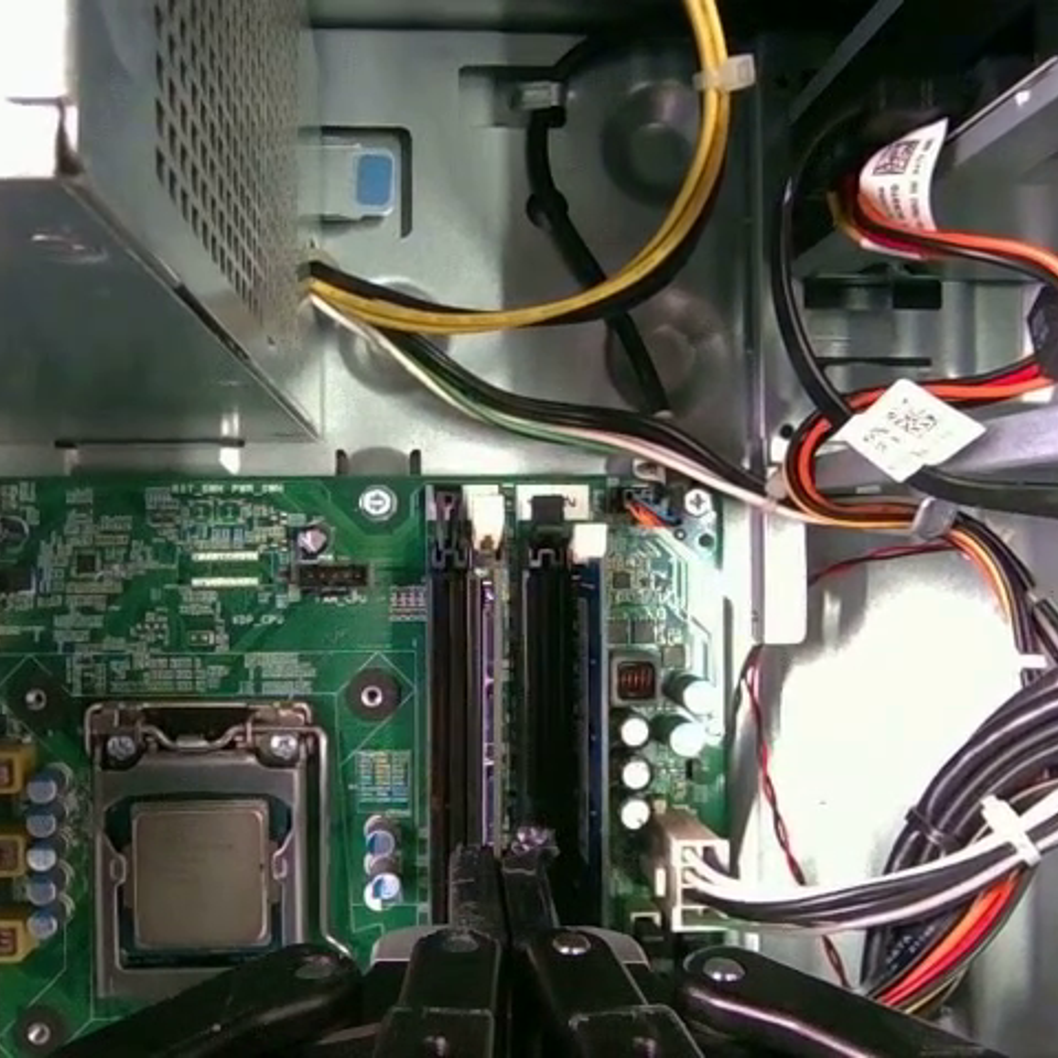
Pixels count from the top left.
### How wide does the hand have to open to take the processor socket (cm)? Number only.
3.0

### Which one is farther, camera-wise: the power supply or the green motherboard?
green motherboard

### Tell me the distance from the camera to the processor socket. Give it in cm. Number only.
19.0

